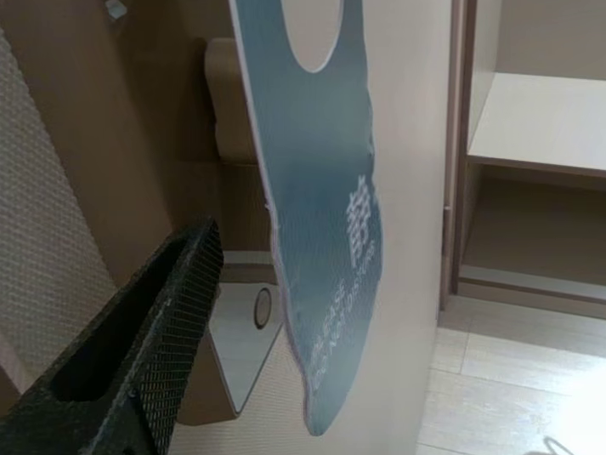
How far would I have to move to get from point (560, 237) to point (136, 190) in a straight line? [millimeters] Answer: roughly 1505 mm
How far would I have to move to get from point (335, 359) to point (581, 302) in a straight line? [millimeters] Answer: roughly 1311 mm
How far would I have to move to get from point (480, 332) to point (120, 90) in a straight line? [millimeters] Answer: roughly 1289 mm
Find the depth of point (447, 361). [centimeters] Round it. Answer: I'd say 123 cm.
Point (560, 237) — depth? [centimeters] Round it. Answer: Depth: 144 cm.
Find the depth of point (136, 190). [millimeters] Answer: Approximately 137 mm.
